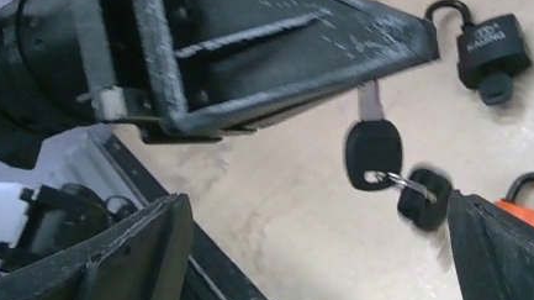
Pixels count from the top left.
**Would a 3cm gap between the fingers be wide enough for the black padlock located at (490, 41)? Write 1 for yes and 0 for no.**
0

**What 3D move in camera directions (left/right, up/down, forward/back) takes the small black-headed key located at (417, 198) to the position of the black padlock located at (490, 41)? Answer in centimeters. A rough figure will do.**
6cm right, then 12cm up, then 3cm forward

